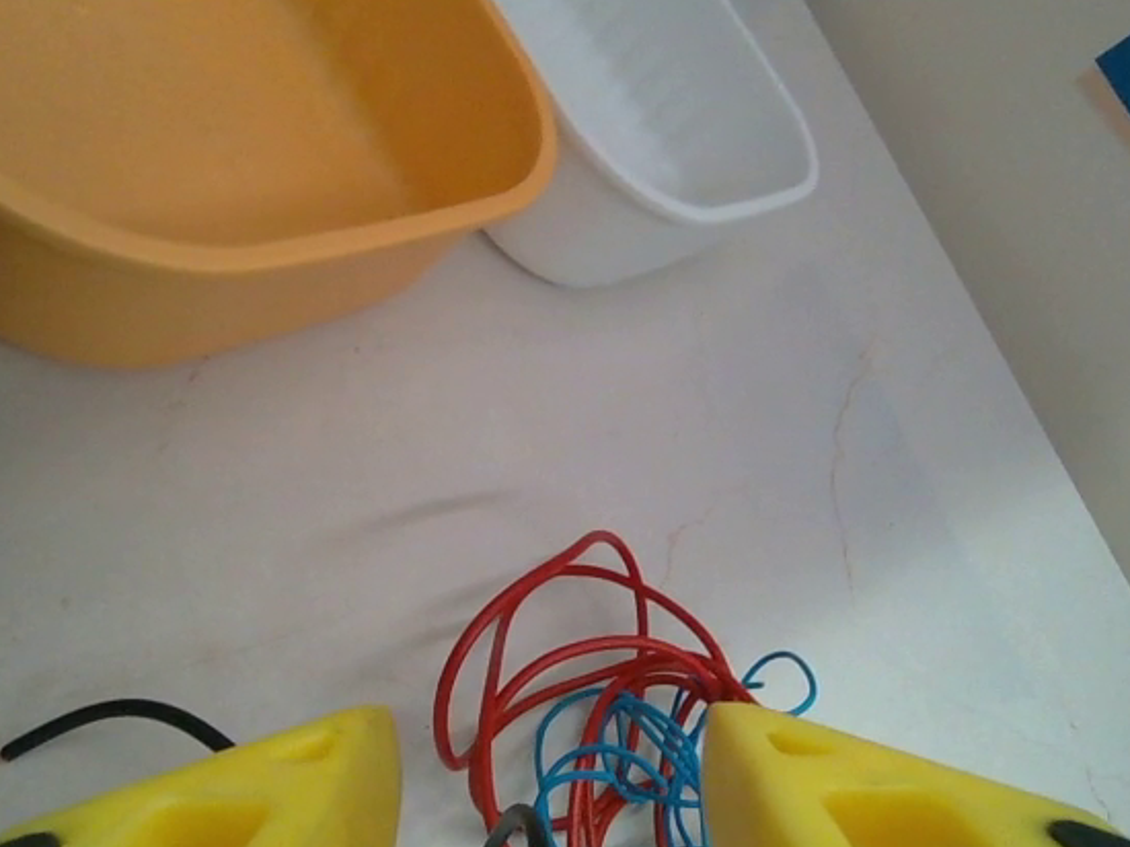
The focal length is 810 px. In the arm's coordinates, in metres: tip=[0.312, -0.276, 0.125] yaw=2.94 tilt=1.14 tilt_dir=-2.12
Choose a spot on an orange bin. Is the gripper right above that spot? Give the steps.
Orange bin: pixel (187, 157)
Where the gripper would land: (241, 842)
Offset right in the picture ≈ -0.052 m
Offset up in the picture ≈ 0.170 m
Picture right, in the arm's axes = (cos(yaw), sin(yaw)) = (cos(2.94), sin(2.94)) = (-0.980, 0.200)
Picture up, in the arm's axes = (-sin(yaw), cos(yaw)) = (-0.200, -0.980)
Move = offset right * picture right + offset up * picture up = -0.052 * (-0.980, 0.200) + 0.170 * (-0.200, -0.980) = (0.017, -0.177) m
Goal = tip + move = (0.312, -0.276) + (0.017, -0.177) = (0.329, -0.453) m
Distance to move = sqrt(0.017^2 + (-0.177)^2) = 0.178 m
Lined up (within 0.02 m)? 0.178 >= 0.02, so no
